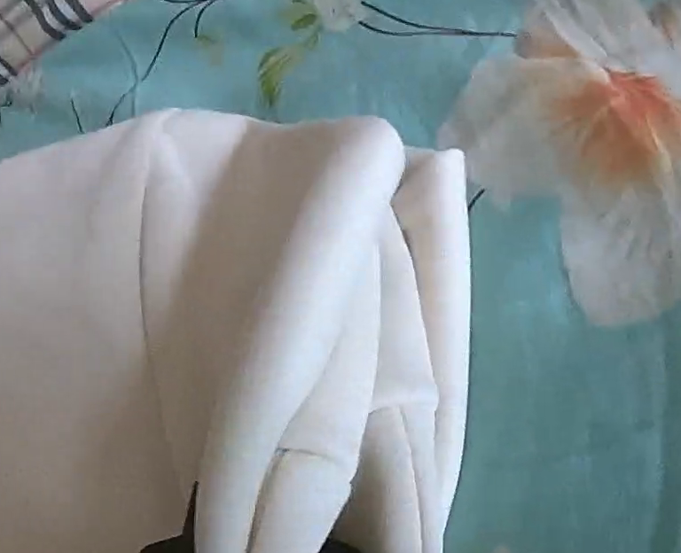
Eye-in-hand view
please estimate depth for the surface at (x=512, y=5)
5.8 in
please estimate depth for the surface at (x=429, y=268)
4.3 in
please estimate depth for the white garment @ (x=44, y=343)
5.1 in
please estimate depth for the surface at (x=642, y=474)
3.3 in
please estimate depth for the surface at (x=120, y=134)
6.0 in
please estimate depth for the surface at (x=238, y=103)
8.0 in
